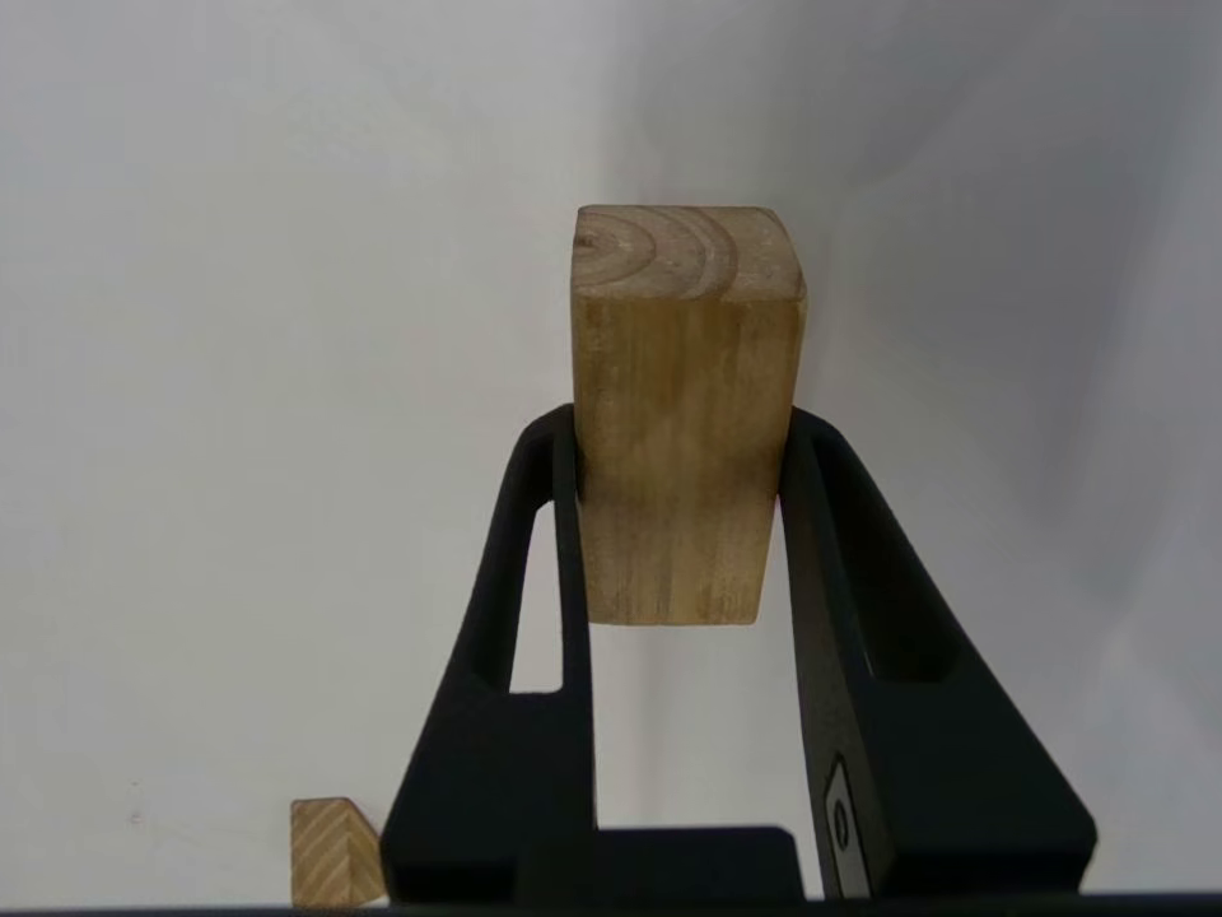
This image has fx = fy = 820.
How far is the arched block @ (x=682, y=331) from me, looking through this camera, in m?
0.102 m
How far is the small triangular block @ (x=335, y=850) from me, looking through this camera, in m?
0.275 m
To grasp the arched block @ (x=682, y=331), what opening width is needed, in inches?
1.1 in
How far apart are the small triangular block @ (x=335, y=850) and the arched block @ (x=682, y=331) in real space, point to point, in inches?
9.8 in
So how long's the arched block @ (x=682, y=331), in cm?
6.3 cm
